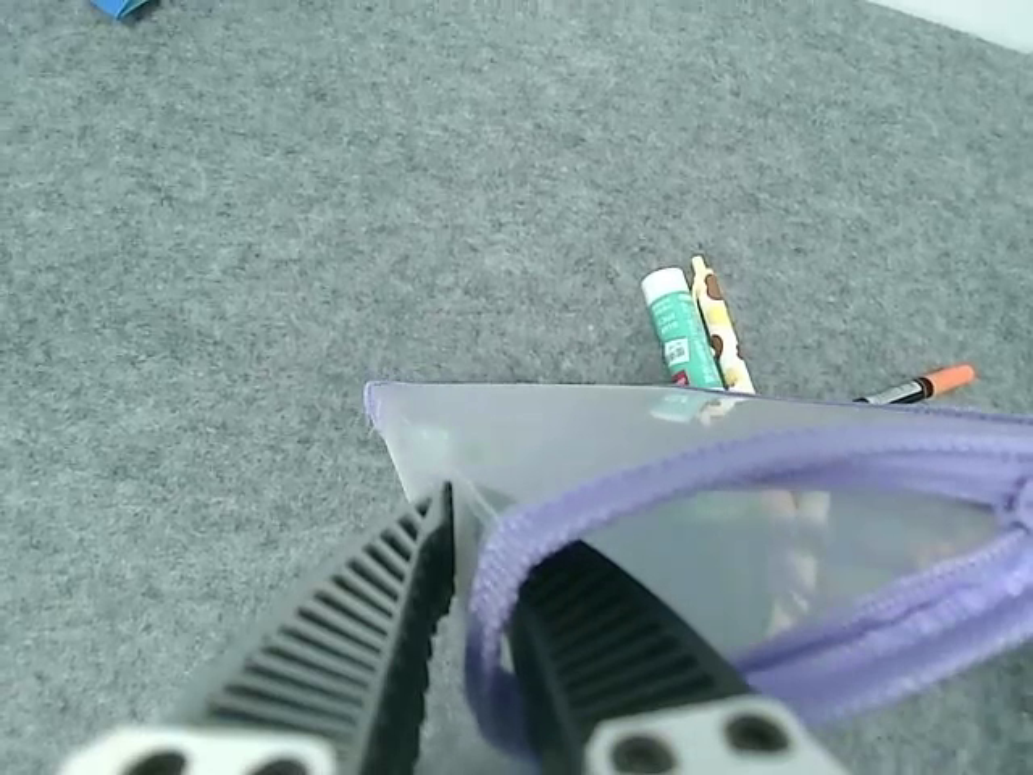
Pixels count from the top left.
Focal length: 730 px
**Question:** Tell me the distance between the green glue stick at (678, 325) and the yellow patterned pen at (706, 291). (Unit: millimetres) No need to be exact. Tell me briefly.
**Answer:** Estimated: 32 mm.

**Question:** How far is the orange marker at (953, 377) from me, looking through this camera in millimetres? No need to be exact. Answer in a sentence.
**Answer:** It's about 341 mm away.

